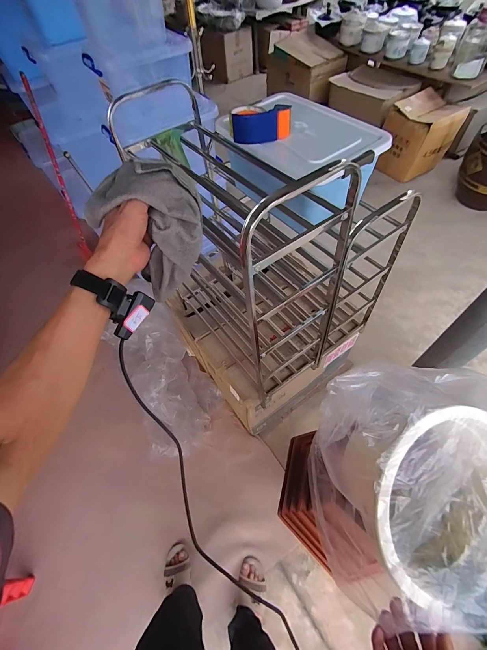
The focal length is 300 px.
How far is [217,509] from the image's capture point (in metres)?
1.22

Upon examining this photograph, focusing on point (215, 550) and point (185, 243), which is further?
point (215, 550)

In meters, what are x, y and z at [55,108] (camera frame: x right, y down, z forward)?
(-0.972, -1.119, 1.535)

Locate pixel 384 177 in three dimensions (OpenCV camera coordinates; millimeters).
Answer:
(1098, -1150, 2315)

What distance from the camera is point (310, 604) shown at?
41.94 inches

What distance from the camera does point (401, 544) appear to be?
405mm

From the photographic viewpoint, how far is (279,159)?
750 millimetres

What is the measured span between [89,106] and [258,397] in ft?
5.53

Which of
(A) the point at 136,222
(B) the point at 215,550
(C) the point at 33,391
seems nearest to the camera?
(C) the point at 33,391

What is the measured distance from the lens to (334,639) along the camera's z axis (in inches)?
39.96

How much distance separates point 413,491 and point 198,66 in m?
1.87

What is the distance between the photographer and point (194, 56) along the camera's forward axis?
1.42 m

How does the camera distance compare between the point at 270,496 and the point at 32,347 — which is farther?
the point at 270,496

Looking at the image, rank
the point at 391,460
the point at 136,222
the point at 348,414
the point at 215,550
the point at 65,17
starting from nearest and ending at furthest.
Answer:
1. the point at 136,222
2. the point at 391,460
3. the point at 348,414
4. the point at 215,550
5. the point at 65,17

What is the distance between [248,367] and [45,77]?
171.7 centimetres

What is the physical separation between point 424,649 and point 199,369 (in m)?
1.21

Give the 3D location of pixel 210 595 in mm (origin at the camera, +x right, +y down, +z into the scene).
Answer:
(-121, 978, 1076)

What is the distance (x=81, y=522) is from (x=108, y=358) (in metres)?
0.74

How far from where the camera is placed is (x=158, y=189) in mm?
379

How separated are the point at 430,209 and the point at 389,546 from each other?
7.076ft

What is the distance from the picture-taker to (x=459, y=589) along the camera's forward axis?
0.39m

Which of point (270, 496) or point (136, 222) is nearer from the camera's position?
point (136, 222)

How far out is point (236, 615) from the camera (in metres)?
1.01
